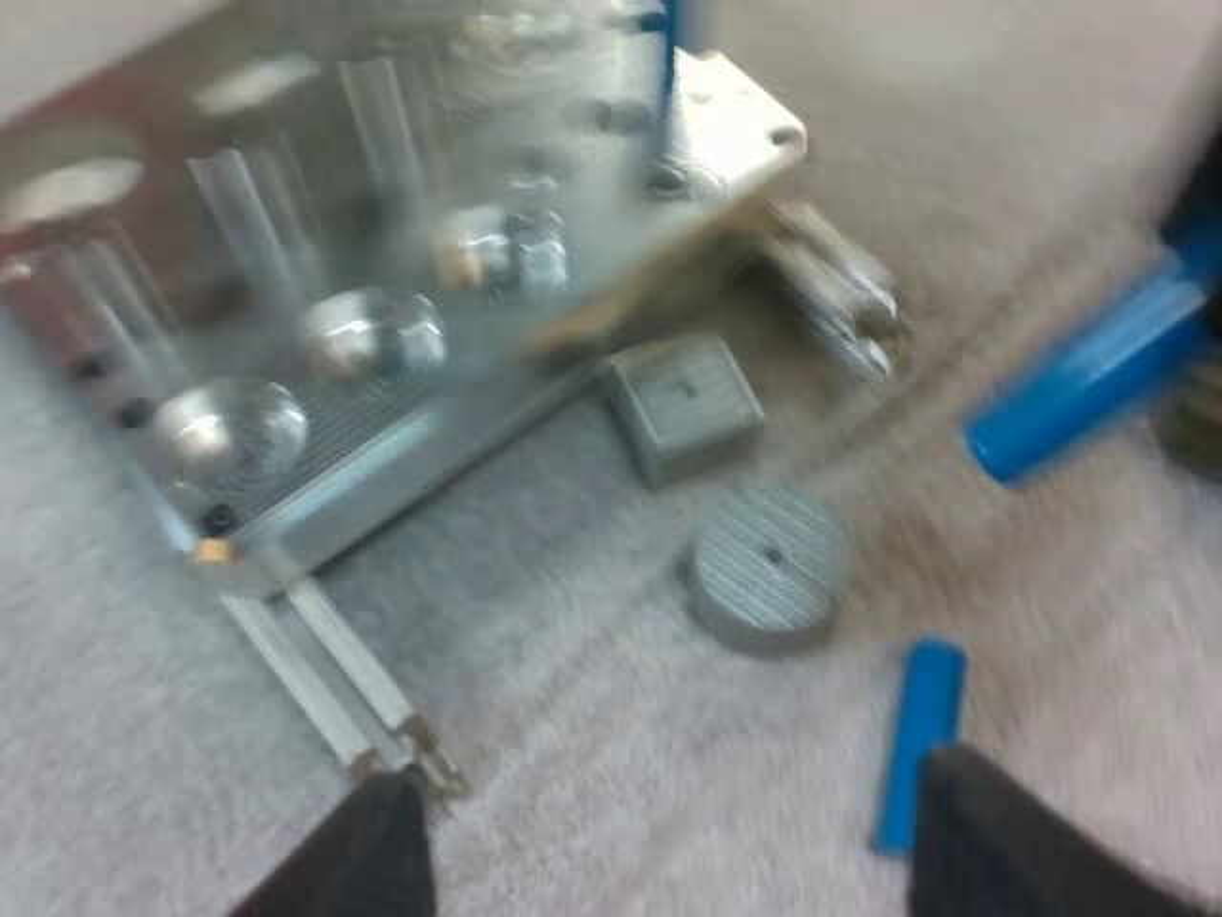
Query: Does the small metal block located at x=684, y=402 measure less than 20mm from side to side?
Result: No.
